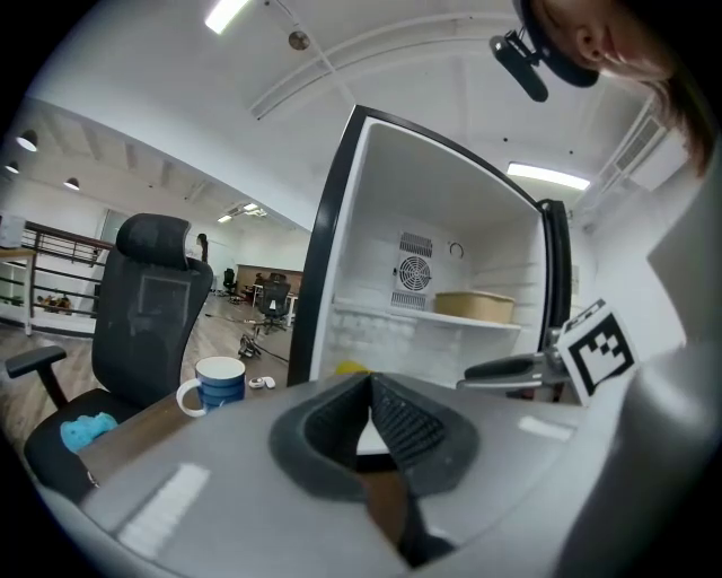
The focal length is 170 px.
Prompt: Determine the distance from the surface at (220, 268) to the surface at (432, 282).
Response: 570cm.

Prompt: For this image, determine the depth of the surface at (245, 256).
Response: 416cm.

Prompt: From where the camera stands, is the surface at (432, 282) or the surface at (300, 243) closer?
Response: The surface at (432, 282).

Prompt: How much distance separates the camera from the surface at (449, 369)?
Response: 41cm.

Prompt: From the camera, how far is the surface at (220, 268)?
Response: 406cm.

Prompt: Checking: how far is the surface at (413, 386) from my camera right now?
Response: 8cm.

